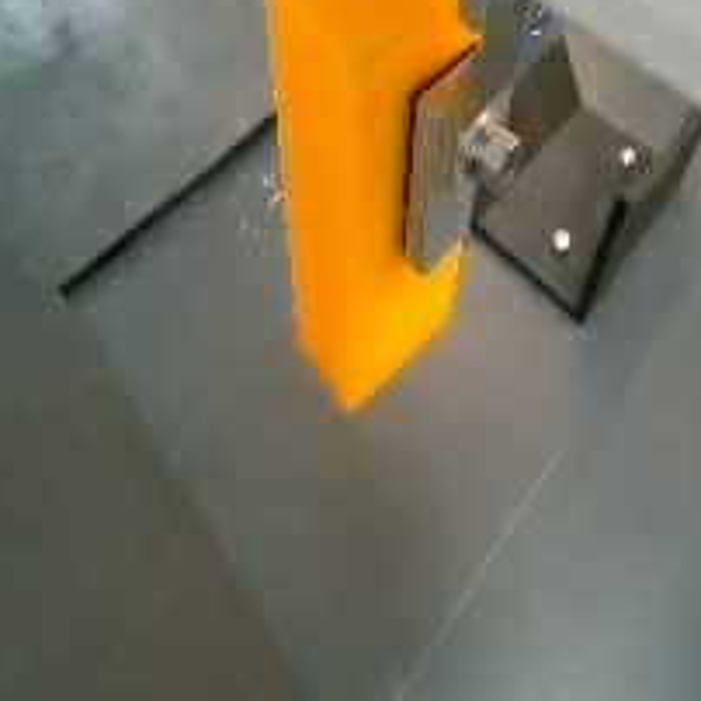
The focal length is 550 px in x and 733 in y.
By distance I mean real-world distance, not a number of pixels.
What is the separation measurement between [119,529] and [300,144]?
0.163 m

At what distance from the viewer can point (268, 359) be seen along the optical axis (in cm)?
30.6

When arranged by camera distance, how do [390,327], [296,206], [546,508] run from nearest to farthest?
[296,206]
[390,327]
[546,508]

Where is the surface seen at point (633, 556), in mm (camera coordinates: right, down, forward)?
(132, 72, 252)

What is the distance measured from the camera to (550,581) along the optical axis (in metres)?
0.250

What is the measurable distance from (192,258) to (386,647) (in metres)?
0.205

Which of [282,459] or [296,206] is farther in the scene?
[282,459]

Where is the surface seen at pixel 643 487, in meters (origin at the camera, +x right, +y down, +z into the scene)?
(0.145, 0.051, 0.265)

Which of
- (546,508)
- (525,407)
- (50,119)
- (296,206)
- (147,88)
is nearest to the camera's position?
(296,206)

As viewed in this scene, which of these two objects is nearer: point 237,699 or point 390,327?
point 390,327

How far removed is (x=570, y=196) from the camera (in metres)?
0.337

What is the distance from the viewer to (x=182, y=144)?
1.143ft

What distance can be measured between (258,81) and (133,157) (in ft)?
0.304

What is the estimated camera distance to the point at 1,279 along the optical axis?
29.7cm

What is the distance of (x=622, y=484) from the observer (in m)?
0.267

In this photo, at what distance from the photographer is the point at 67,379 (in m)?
0.275

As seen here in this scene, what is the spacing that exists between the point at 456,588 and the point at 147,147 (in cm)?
26.5

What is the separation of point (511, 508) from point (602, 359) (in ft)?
0.285

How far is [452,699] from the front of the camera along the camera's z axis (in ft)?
0.762

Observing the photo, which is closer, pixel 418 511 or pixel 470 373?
pixel 418 511

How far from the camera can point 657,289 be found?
0.313 meters

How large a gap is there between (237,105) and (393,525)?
233 mm

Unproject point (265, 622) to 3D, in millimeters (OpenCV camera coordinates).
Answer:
(-38, 92, 249)
